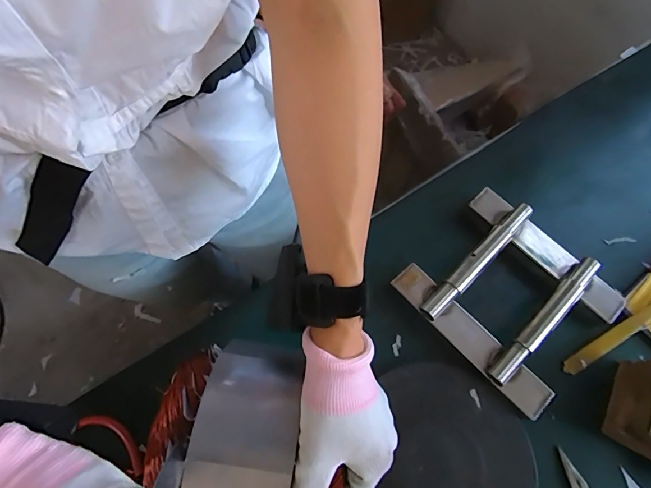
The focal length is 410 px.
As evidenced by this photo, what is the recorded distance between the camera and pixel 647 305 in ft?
1.555

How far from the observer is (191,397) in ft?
1.003

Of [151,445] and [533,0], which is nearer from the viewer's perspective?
[151,445]

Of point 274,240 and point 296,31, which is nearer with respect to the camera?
point 296,31

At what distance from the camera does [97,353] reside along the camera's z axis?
1099mm

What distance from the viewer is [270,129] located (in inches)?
15.54

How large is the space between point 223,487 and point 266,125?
11.83 inches

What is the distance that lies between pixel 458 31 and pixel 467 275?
1.339 m

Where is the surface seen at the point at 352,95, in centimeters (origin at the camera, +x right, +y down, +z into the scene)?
(1.6, -8.8, 24.0)

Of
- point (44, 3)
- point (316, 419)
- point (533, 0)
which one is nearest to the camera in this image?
point (44, 3)

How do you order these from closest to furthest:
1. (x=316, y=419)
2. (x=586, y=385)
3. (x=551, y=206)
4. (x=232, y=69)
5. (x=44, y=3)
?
1. (x=44, y=3)
2. (x=316, y=419)
3. (x=232, y=69)
4. (x=586, y=385)
5. (x=551, y=206)

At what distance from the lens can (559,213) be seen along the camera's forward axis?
53.6cm

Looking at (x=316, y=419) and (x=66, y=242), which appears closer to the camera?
(x=316, y=419)

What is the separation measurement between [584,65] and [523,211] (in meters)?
0.812

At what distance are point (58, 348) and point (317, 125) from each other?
1143 millimetres

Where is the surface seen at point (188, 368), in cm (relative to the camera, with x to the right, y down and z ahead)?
(-10.7, 9.8, 31.9)

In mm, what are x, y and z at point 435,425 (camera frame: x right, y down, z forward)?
(112, 186, 417)

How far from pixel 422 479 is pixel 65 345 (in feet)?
3.445

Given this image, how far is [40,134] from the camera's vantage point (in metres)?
0.239

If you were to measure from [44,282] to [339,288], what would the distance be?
3.827 ft

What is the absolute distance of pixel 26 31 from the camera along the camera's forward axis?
0.580ft

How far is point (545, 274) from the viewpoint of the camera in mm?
469

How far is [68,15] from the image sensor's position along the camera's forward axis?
17.9cm
